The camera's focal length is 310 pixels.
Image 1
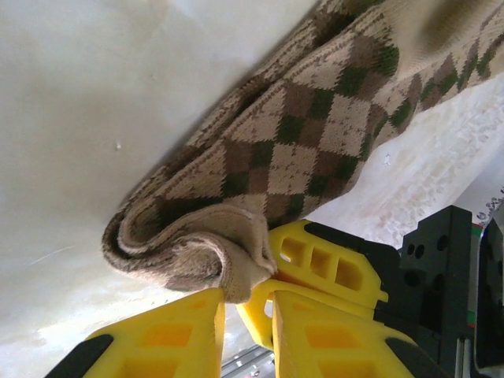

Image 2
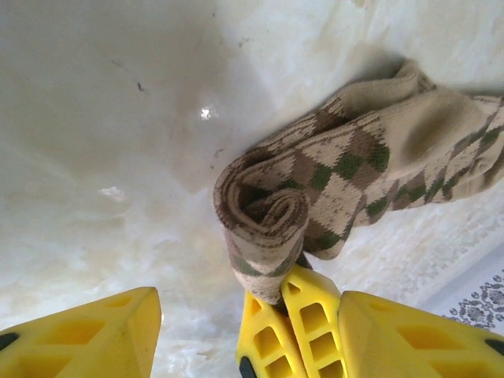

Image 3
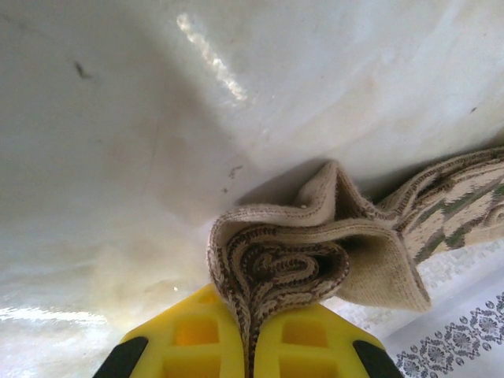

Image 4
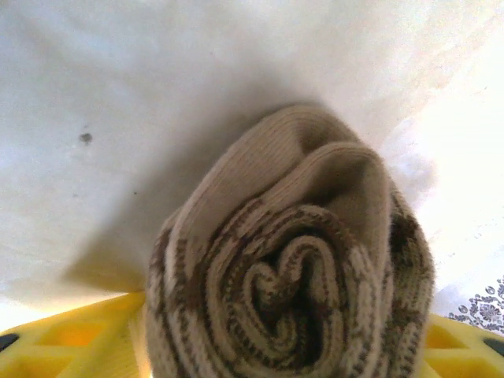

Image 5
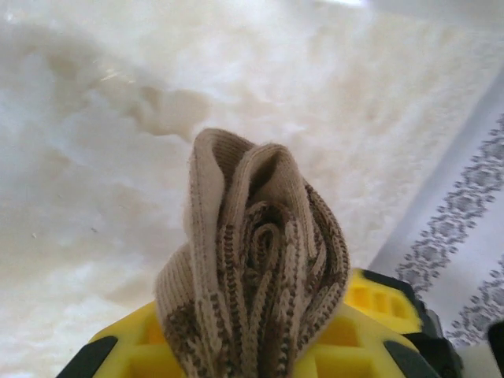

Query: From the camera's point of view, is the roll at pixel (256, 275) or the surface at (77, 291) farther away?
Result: the surface at (77, 291)
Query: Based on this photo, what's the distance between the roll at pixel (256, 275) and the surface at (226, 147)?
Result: around 3.6 cm
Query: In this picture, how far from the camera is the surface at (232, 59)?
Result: around 15.9 cm
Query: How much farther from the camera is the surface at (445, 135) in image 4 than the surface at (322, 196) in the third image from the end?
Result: 3.5 cm
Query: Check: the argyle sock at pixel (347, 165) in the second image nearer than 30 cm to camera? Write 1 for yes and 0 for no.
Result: 1
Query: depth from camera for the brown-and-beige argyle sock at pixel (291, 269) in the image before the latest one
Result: around 6.5 cm
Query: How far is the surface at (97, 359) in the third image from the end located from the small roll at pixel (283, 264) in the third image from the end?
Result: around 8.0 cm
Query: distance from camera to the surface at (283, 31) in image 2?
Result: around 9.0 cm
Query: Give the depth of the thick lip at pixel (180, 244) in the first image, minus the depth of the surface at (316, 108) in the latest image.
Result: -14.2 cm
